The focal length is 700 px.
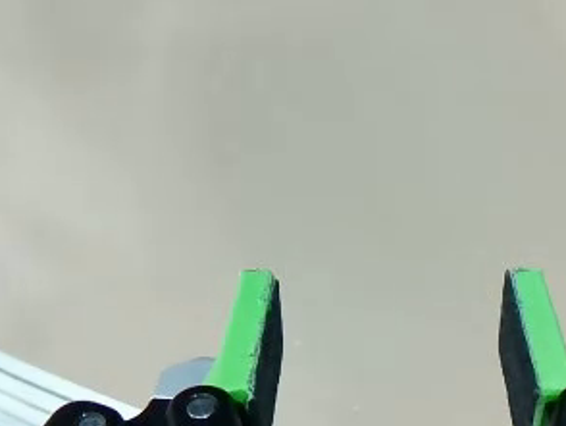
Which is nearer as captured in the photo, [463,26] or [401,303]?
[463,26]

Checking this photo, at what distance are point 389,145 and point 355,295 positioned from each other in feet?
0.38

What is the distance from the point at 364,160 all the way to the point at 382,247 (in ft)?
0.22

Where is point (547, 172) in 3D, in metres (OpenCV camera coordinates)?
(0.187, -0.027, 0.472)

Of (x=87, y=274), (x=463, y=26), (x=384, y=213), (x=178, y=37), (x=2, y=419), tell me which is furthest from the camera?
(x=2, y=419)

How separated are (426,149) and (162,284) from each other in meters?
0.24

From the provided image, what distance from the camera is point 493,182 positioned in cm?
48.5

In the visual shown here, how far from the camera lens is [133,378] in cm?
60.2

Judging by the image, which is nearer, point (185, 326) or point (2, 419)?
point (185, 326)

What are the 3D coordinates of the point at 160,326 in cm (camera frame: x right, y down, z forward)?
(-10.5, 9.7, 58.7)

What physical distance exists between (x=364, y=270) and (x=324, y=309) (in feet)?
0.15

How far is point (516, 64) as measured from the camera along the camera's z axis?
469 mm

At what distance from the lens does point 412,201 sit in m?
0.51

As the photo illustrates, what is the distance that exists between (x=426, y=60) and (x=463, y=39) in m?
0.03

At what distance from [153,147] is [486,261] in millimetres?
279

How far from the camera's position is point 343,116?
51.5cm

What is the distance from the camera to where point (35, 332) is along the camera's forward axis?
0.63m

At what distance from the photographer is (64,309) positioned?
2.027 feet

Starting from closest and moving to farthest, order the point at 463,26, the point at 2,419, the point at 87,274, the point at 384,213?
the point at 463,26
the point at 384,213
the point at 87,274
the point at 2,419

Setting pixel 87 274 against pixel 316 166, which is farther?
pixel 87 274

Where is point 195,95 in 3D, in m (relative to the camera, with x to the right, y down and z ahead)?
(-0.071, -0.092, 0.551)

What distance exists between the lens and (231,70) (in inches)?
21.22

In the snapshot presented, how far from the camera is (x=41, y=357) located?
0.64m
